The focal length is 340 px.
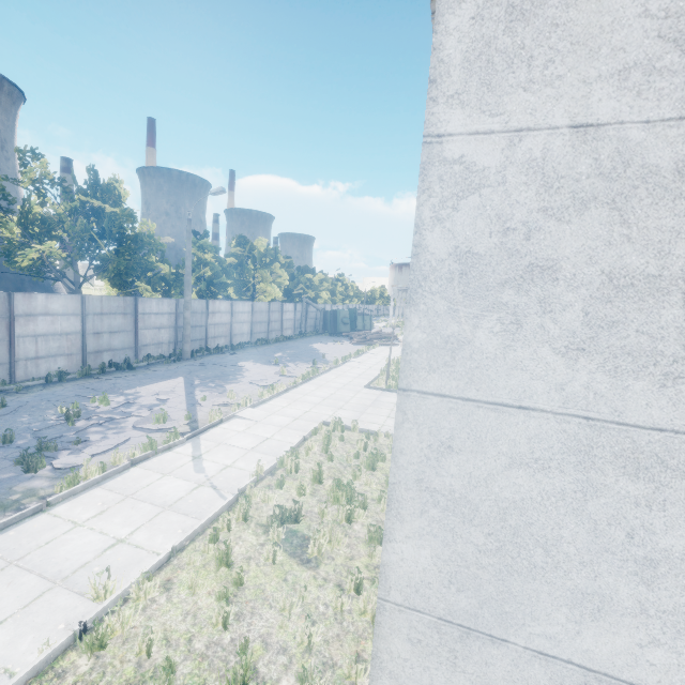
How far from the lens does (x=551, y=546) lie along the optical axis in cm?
180

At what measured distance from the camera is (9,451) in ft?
28.5

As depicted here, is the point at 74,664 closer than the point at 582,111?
No

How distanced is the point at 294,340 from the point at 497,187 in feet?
110

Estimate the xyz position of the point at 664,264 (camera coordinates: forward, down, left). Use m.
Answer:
(1.54, -0.35, -1.45)

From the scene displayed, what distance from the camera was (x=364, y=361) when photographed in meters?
26.0

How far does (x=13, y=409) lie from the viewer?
1117 centimetres

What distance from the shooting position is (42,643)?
418 cm

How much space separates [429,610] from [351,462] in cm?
759

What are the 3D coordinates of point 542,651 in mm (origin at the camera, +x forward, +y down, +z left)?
(1859, 1676, -1084)

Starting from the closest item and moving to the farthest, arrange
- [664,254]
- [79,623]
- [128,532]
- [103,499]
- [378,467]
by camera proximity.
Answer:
[664,254] → [79,623] → [128,532] → [103,499] → [378,467]

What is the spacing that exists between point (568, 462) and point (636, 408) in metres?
0.40

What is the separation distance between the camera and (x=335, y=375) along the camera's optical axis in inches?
803

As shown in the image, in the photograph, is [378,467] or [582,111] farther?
[378,467]

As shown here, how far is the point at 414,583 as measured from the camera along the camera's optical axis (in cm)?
205

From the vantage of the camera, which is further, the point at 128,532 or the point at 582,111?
the point at 128,532

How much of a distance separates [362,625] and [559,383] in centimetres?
485

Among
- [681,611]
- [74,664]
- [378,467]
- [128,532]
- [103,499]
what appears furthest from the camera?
[378,467]

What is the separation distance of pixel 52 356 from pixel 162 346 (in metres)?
6.08

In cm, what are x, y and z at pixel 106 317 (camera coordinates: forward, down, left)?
(1761, -129, 1213)

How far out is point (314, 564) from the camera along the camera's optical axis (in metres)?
5.76

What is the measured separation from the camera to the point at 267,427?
37.9ft

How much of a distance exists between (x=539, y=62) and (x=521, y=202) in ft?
2.09
